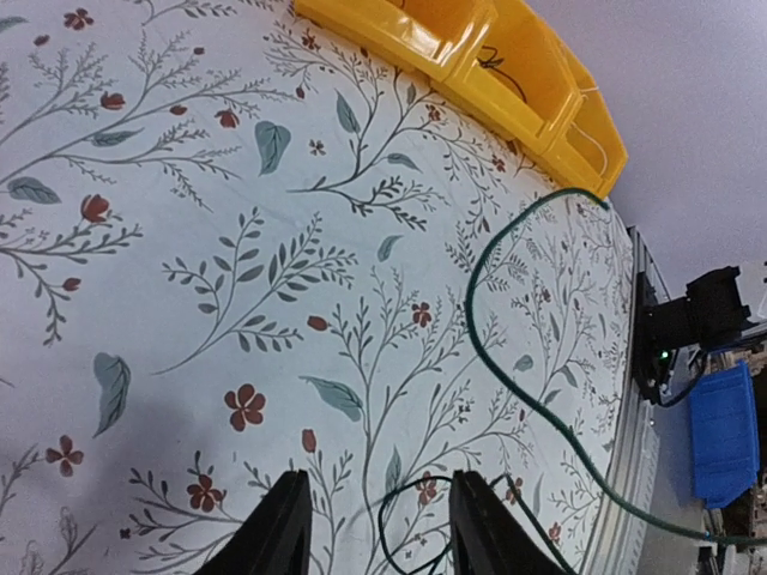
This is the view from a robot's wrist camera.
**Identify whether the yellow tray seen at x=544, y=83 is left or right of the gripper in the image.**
right

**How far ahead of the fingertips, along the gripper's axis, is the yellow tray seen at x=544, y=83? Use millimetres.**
308

